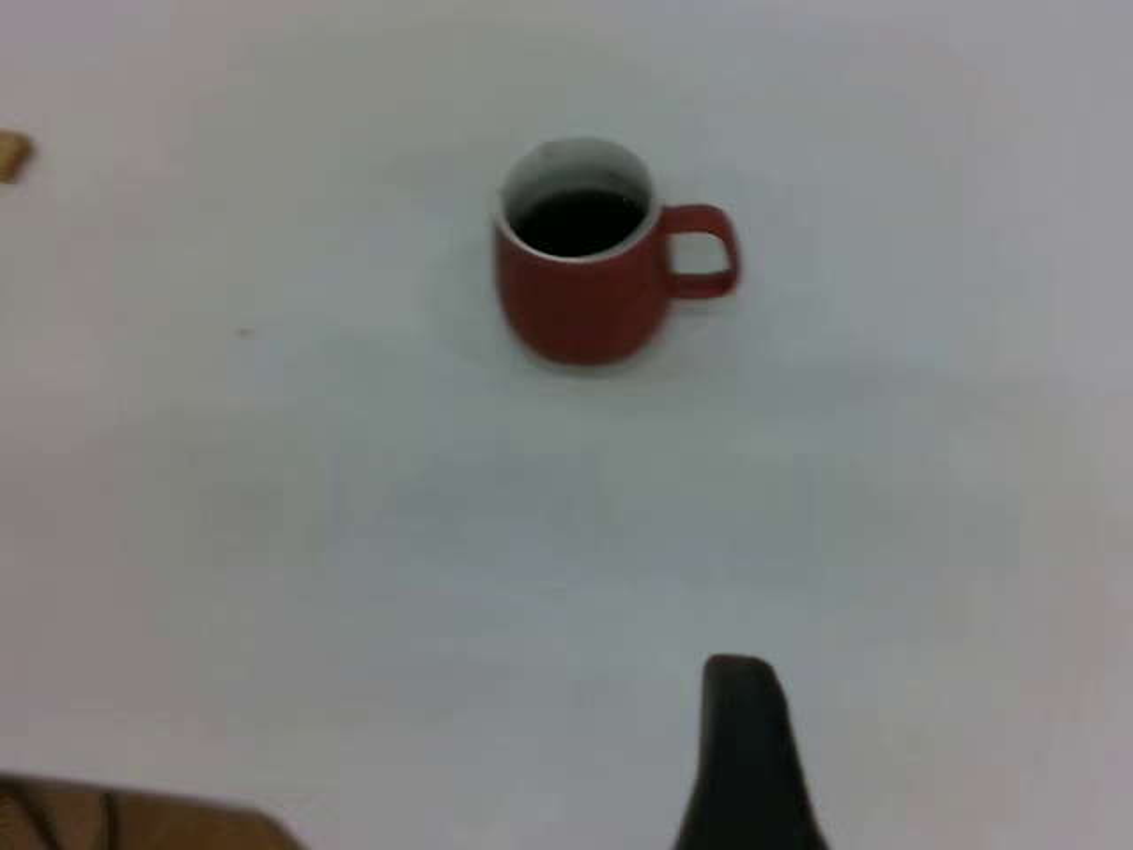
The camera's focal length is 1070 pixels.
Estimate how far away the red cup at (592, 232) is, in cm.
53.5
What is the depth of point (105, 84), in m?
0.67
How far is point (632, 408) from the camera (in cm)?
54.7
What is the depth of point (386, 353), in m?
0.57
